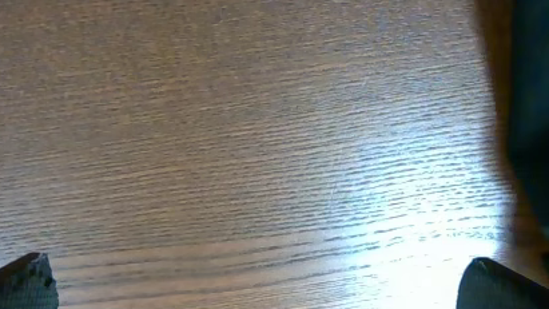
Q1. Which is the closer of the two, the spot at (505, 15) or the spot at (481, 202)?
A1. The spot at (505, 15)

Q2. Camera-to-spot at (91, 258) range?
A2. 205 millimeters

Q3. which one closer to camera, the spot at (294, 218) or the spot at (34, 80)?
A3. The spot at (34, 80)

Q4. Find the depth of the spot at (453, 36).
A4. 180 millimeters

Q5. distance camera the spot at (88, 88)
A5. 174 millimeters

